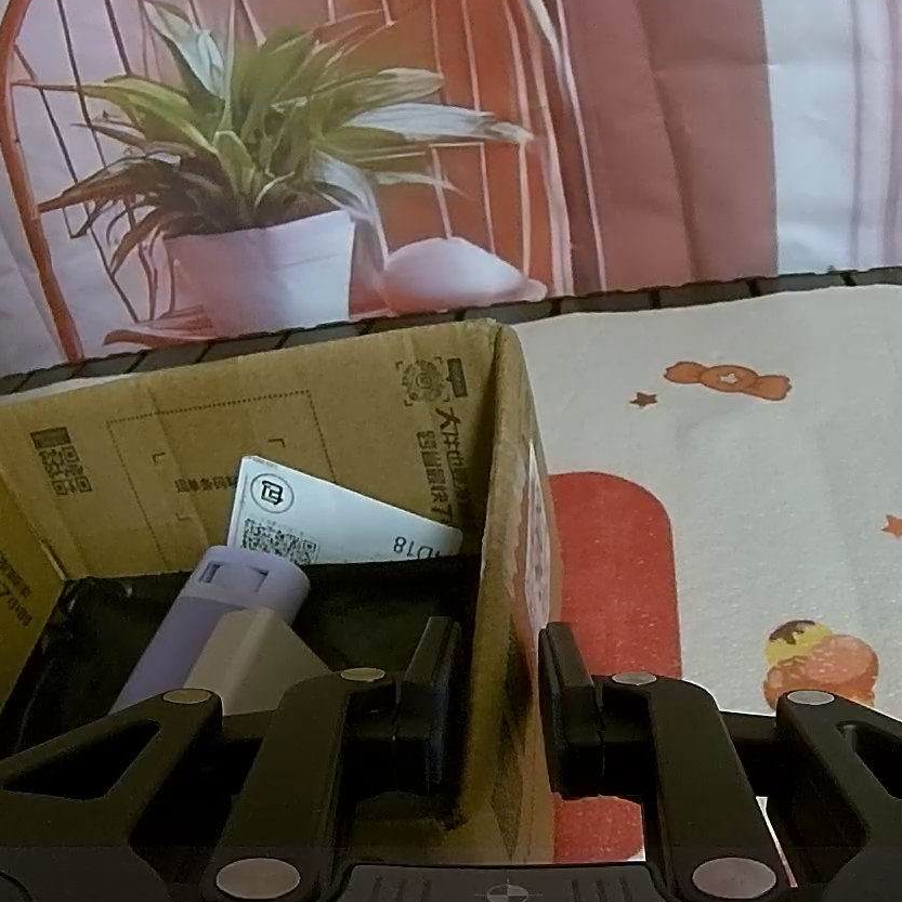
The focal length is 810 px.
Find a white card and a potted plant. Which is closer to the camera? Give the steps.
White card: pixel (286, 513), depth ≈ 26.6 cm
Potted plant: pixel (250, 166), depth ≈ 48.6 cm
Comparison: 26.6 < 48.6
Closer to the camera: white card
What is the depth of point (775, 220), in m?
0.472
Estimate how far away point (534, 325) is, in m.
0.475
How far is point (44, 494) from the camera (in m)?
0.270
